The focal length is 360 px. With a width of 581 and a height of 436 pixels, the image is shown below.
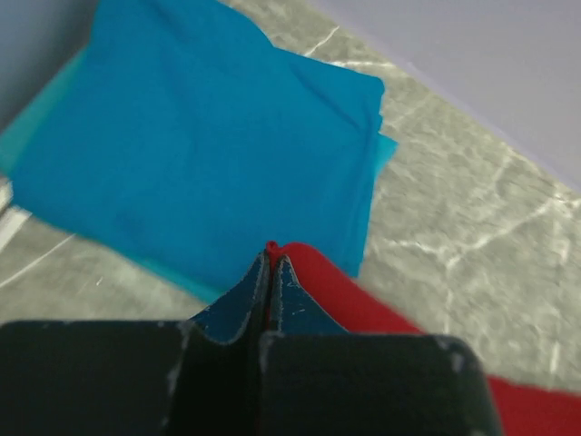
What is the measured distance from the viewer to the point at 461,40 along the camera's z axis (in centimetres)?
31.5

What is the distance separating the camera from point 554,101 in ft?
1.06

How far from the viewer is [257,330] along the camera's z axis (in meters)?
0.07

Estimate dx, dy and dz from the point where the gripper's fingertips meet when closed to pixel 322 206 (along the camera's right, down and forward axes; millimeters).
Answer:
(30, -28, 111)

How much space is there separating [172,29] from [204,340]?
0.899 ft

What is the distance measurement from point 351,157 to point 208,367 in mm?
250

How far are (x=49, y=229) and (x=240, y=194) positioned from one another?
0.458 ft

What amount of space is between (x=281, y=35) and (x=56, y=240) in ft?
0.85

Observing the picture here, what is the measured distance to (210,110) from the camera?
0.826ft

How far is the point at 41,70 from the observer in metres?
0.25

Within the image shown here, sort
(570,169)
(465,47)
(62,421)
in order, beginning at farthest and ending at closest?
(570,169) → (465,47) → (62,421)

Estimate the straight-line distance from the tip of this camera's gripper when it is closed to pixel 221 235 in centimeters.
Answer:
9.1

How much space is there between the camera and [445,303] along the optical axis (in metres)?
0.33

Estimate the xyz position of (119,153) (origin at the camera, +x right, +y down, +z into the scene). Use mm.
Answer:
(-109, -43, 227)

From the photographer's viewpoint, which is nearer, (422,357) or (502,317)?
(422,357)

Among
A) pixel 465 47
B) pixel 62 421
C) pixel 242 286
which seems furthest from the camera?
pixel 465 47

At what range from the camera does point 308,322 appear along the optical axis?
0.261 ft

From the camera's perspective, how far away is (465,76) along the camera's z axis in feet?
1.13

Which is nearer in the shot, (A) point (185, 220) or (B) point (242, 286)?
(B) point (242, 286)

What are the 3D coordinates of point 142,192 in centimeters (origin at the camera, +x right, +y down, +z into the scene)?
(-9.3, -1.8, 22.5)

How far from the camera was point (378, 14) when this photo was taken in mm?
332

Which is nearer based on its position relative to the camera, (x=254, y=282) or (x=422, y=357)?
(x=422, y=357)

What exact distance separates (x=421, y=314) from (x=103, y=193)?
27.2 centimetres

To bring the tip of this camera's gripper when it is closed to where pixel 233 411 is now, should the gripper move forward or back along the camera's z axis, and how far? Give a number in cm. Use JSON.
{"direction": "back", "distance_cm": 8.9}

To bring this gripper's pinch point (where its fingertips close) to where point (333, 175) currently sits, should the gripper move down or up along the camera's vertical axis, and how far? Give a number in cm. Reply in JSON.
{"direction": "up", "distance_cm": 5.1}

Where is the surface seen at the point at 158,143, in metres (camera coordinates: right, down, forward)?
(-0.087, -0.050, 0.234)

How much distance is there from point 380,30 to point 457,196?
180 millimetres
